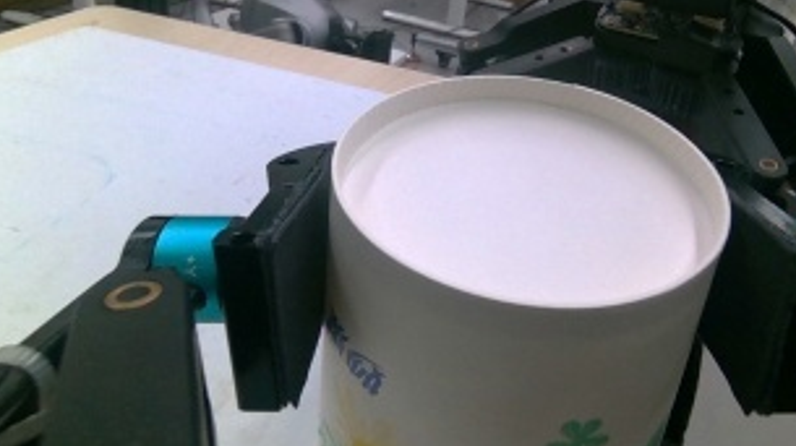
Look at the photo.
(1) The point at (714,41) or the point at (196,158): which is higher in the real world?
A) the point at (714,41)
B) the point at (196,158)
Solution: A
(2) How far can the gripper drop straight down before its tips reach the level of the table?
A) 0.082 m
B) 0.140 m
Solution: B
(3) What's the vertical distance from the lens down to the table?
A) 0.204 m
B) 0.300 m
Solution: A
